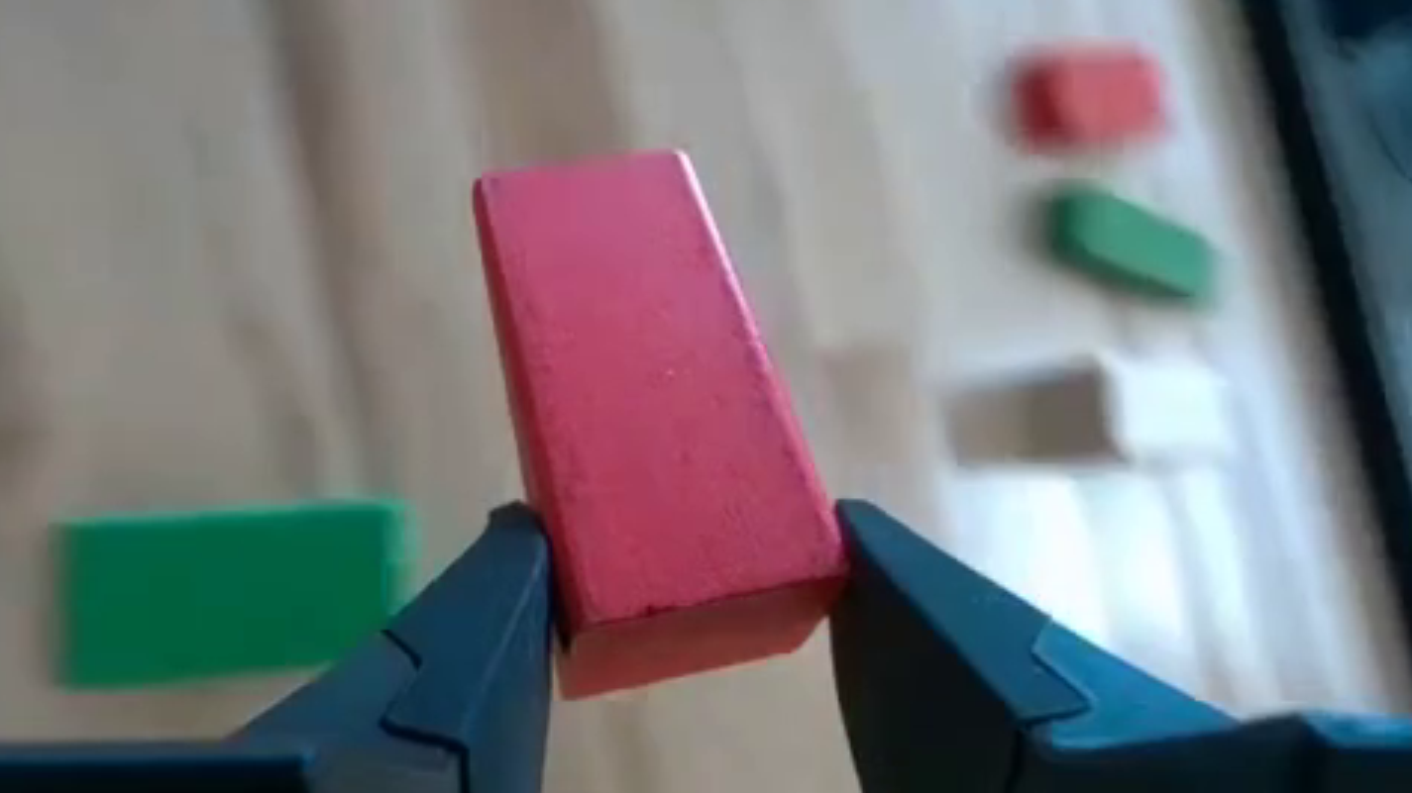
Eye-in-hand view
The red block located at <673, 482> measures three centimetres across.
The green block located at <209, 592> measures three centimetres across.
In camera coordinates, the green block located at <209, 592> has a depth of seventeen centimetres.
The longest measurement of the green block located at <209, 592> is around six centimetres.
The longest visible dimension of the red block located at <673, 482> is six centimetres.
